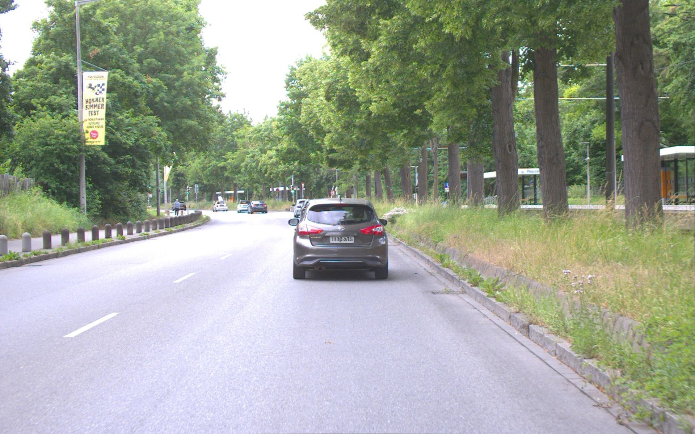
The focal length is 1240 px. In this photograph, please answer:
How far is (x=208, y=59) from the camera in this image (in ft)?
259

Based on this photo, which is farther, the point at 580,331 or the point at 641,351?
the point at 580,331

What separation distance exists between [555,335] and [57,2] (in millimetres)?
60534

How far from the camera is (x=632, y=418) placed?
8604mm

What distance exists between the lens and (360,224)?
22.0 meters

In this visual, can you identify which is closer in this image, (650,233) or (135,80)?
(650,233)

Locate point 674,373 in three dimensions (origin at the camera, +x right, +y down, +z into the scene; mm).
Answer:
(2178, 1059, 8198)

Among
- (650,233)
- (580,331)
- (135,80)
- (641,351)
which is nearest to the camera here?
(641,351)

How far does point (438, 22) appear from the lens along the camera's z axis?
85.6ft

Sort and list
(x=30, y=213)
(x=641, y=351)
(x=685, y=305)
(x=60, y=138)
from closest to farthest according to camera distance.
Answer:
(x=641, y=351), (x=685, y=305), (x=30, y=213), (x=60, y=138)

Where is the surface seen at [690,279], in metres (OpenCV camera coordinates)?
(3.44, 0.66, 12.35)

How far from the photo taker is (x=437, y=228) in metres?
35.1

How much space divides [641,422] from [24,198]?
139ft

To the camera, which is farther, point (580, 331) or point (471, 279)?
point (471, 279)

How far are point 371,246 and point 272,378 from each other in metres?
11.5

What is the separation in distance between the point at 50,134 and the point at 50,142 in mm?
460

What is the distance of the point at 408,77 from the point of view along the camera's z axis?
3050 centimetres

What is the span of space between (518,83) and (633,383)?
26030 mm

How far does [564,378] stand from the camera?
34.5ft

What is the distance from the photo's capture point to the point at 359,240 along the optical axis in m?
21.9

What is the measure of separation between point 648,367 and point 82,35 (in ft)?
200

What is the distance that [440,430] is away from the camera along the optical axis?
8.13 meters

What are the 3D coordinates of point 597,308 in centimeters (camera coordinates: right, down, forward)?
(225, 85, 1103)
